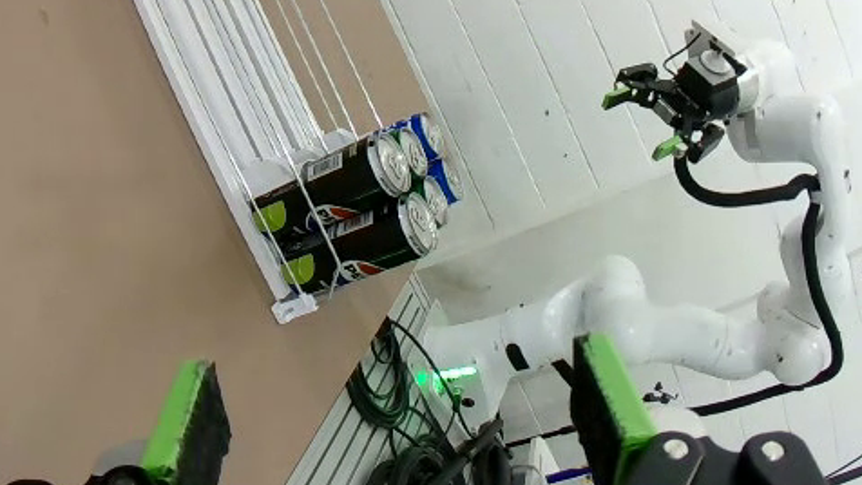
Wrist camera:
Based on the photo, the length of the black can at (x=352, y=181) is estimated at 5.6 inches.
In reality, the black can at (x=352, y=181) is 2.1 inches wide.
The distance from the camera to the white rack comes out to 24.6 inches.
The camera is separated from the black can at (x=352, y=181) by 20.7 inches.
